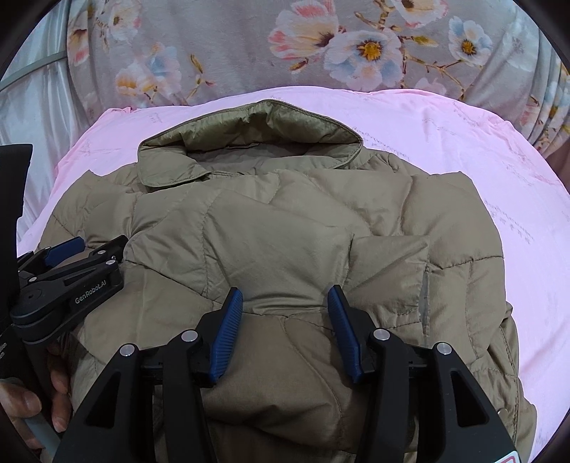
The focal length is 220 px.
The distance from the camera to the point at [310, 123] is 0.19 m.
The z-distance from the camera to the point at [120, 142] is 0.38 m.
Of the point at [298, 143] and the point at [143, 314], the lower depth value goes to the point at [143, 314].
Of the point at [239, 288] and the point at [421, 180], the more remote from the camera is the point at [421, 180].
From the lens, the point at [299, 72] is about 0.46 m away.
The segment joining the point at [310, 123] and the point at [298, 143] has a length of 0.03 m.
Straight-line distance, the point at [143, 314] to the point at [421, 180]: 0.21 m.
